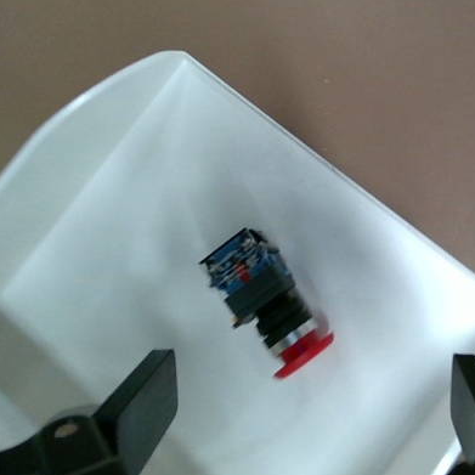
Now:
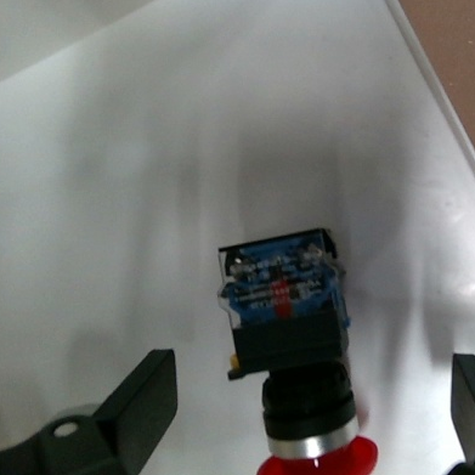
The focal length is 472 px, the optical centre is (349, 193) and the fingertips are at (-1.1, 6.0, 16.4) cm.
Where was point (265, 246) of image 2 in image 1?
[222, 249]
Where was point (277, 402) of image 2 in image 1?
[264, 327]
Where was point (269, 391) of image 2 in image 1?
[258, 324]
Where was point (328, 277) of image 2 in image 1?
[260, 250]
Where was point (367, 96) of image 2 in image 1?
[248, 150]
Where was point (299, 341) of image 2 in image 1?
[260, 289]
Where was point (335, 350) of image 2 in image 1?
[281, 284]
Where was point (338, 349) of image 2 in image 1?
[282, 283]
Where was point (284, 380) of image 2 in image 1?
[263, 313]
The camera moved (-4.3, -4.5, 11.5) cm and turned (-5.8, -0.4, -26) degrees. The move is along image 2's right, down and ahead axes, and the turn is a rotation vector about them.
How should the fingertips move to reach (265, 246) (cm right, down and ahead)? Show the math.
In image 1: (222, 249)
Lens distortion: small
With the camera's turn undone = (222, 249) rotated by (5.8, 0.4, 26) degrees = (224, 142)
Parallax in y = 142 - 246 = -104 px
Pixels from centre = 142 - 193 = -51 px
Depth = (focal length · move down - pixels from centre · move ahead) / parallax = (472 · (-4.5) - (-51) · 11.5) / (-104) = (-2124 - (-586.5)) / (-104) = -1537.5 / (-104) = 14.8 cm
Right of the camera = (x - centre x) · depth / focal length = (265 - 349) · 14.8 / 472 = -2.6 cm
Down from the camera = (y - centre y) · depth / focal length = (246 - 193) · 14.8 / 472 = 1.7 cm
From the fingertips = (right, down, depth) - fingertips = (-2.6, 1.7, 14.8) - (-1.1, 6.0, 16.4) = (-1.5, -4.3, -1.6) cm
Would the fingertips close on that exact spot? no
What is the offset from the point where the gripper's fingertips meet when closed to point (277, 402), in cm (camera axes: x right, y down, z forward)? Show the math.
In image 1: (264, 327)
Lens distortion: small
With the camera's turn undone = (264, 327) rotated by (5.8, 0.4, 26) degrees = (230, 229)
Parallax in y = 229 - 402 = -173 px
Pixels from centre = 229 - 193 = 36 px
Depth = (focal length · move down - pixels from centre · move ahead) / parallax = (472 · (-4.5) - 36 · 11.5) / (-173) = (-2124 - 414) / (-173) = -2538 / (-173) = 14.7 cm
Right of the camera = (x - centre x) · depth / focal length = (277 - 349) · 14.7 / 472 = -2.2 cm
Down from the camera = (y - centre y) · depth / focal length = (402 - 193) · 14.7 / 472 = 6.5 cm
From the fingertips = (right, down, depth) - fingertips = (-2.2, 6.5, 14.7) - (-1.1, 6.0, 16.4) = (-1.1, 0.5, -1.7) cm
Would the fingertips close on that exact spot? yes
